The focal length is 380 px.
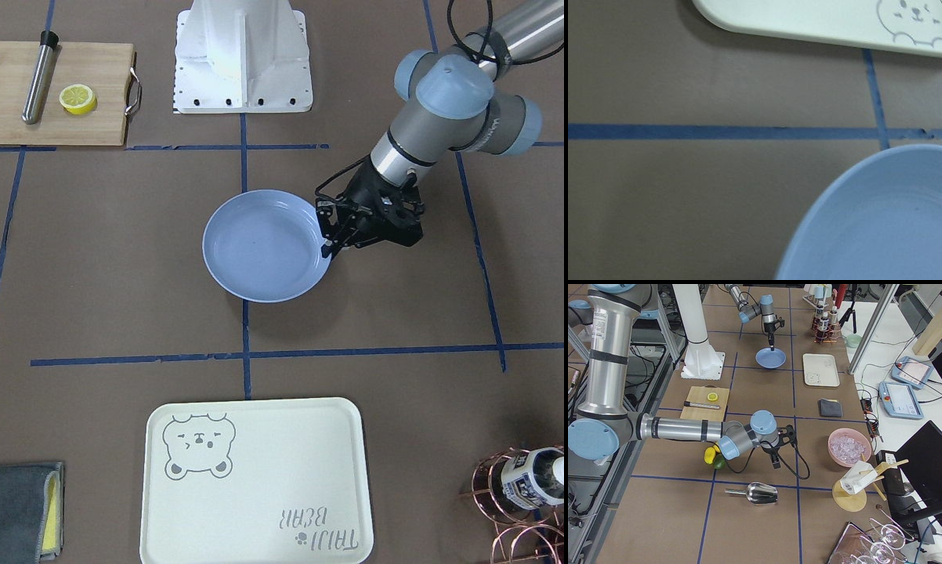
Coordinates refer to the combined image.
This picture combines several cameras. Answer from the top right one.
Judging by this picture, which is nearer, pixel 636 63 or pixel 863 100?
pixel 636 63

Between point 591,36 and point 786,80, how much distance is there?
141 mm

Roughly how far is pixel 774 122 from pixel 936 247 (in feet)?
0.43

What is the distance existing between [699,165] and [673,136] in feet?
0.08

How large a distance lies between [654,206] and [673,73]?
0.09 m

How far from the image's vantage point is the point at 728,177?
25.3cm

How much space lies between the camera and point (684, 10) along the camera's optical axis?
27.4 centimetres

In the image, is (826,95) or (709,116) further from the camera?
(826,95)

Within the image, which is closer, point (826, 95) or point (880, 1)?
point (826, 95)

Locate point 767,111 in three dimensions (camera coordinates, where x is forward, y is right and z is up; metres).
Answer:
(0.281, 0.009, 0.021)

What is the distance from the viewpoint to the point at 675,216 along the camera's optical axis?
0.23 meters

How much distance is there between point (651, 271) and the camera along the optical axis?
214mm

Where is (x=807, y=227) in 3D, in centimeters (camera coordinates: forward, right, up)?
(17.5, 2.4, -4.1)

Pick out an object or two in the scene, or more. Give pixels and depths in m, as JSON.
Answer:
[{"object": "light-blue plate", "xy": [889, 269], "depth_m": 0.203}]

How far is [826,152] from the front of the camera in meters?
0.29

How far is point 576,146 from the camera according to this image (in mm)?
216

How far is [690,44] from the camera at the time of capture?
0.27m

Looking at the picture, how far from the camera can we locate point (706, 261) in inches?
9.06
